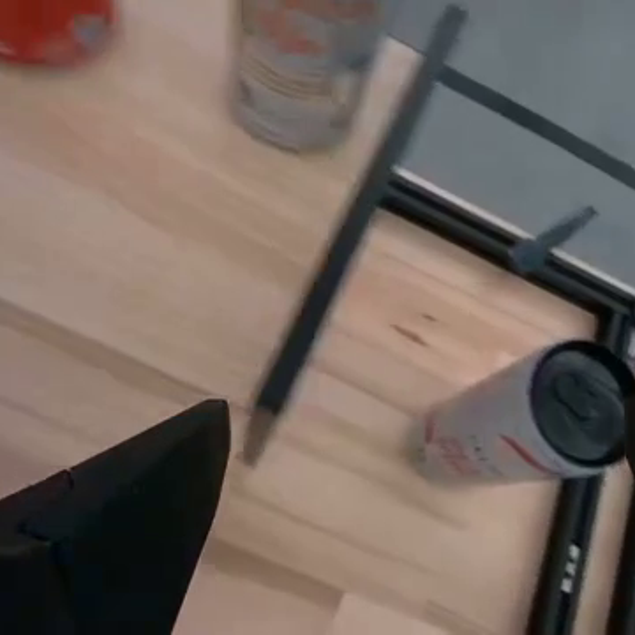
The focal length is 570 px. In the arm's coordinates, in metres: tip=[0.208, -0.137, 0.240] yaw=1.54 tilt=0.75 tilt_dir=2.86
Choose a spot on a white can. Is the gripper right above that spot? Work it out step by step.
White can: pixel (531, 425)
Spot straight below the gripper: (300, 497)
Offset right in the image ≈ 0.078 m
Offset up in the image ≈ 0.020 m
Image right, in the arm's axes = (cos(yaw), sin(yaw)) = (cos(1.54), sin(1.54)) = (0.031, 1.000)
Image up, in the arm's axes = (-sin(yaw), cos(yaw)) = (-1.000, 0.031)
Move = offset right × image right + offset up × image up = 0.078 × (0.031, 1.000) + 0.020 × (-1.000, 0.031) = (-0.018, 0.079) m
Goal = tip + move = (0.208, -0.137) + (-0.018, 0.079) = (0.190, -0.058) m
Distance to move = √((-0.018)² + 0.079²) = 0.081 m
Lined up (within 0.02 m)? 0.081 ≥ 0.02, so no
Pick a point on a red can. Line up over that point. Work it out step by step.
Red can: pixel (34, 32)
Spot straight below the gripper: (300, 497)
Offset right in the image ≈ -0.124 m
Offset up in the image ≈ 0.152 m
Image right, in the arm's axes = (cos(yaw), sin(yaw)) = (cos(1.54), sin(1.54)) = (0.031, 1.000)
Image up, in the arm's axes = (-sin(yaw), cos(yaw)) = (-1.000, 0.031)
Move = offset right × image right + offset up × image up = -0.124 × (0.031, 1.000) + 0.152 × (-1.000, 0.031) = (-0.156, -0.119) m
Goal = tip + move = (0.208, -0.137) + (-0.156, -0.119) = (0.052, -0.256) m
Distance to move = √((-0.156)² + (-0.119)²) = 0.196 m
Lined up already (within 0.02 m)? 0.196 ≥ 0.02, so no
